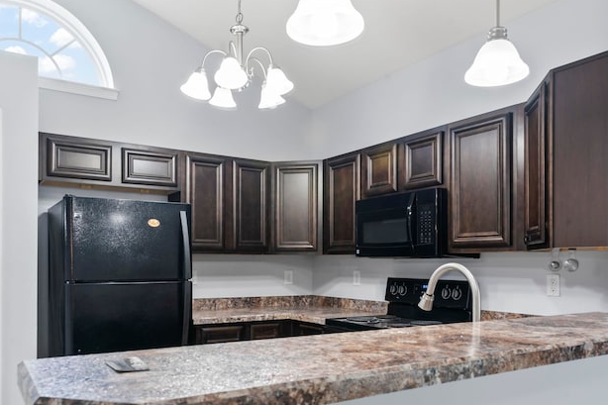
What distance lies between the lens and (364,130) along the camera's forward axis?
3.99 m

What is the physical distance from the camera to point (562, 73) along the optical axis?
2059mm

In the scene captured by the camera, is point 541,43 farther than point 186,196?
No

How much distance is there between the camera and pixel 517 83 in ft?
9.48

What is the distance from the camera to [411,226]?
307cm

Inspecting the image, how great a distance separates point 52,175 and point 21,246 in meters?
0.53

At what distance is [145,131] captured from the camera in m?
3.77

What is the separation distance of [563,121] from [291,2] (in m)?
1.93

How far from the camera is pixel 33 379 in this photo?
0.80m

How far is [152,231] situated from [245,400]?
2.54 metres

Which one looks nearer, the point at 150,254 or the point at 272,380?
the point at 272,380

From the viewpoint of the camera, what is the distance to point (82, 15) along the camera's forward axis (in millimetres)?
3607

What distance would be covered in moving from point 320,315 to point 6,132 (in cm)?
220

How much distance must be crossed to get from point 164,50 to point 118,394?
11.7 ft

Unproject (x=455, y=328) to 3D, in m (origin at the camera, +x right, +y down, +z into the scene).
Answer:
(0.41, 0.34, 1.40)

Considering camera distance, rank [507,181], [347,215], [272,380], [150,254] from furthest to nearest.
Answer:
[347,215], [150,254], [507,181], [272,380]

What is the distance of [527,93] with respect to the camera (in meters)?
2.83

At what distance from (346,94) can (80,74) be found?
1.97m

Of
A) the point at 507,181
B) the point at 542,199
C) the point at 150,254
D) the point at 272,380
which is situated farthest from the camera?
the point at 150,254

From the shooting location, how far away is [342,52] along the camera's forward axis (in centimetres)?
369

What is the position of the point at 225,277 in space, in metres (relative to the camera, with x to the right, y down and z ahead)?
(-0.61, 0.59, 4.08)

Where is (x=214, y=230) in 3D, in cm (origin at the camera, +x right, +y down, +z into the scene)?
(-63, 20, 369)

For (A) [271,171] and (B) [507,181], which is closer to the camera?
(B) [507,181]
